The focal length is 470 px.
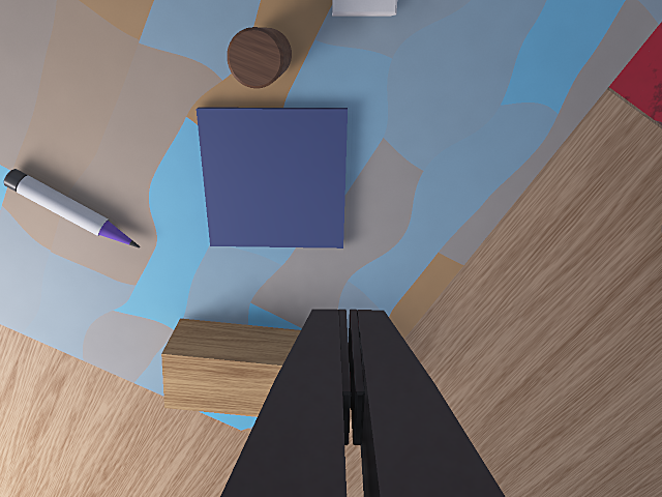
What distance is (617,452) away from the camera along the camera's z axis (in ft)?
1.461

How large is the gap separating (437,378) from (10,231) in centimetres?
36.7

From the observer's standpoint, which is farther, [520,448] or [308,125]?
[520,448]

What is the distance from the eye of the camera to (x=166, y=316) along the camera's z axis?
38.1 cm

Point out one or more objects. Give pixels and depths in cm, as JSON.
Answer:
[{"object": "cylinder", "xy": [259, 56], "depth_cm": 24.2}, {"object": "marker", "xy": [64, 206], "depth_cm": 32.6}, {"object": "block", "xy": [222, 366], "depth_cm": 34.4}, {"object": "tile", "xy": [274, 175], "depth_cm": 32.4}]

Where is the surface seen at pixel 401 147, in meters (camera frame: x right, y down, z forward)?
(0.048, -0.070, 0.323)

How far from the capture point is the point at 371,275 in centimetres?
36.5

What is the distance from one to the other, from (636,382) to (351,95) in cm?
34.3

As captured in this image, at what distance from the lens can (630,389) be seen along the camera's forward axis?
413 mm

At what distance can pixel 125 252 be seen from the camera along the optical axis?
35.6cm

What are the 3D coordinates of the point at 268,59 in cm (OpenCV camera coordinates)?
(-3.3, -9.9, 24.3)

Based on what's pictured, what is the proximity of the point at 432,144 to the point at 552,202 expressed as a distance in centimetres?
9.9

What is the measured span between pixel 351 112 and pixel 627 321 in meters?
0.278

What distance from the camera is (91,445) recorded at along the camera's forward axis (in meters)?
0.446

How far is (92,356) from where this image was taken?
15.71 inches

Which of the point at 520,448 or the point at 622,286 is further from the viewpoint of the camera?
the point at 520,448

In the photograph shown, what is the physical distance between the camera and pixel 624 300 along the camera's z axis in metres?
0.376
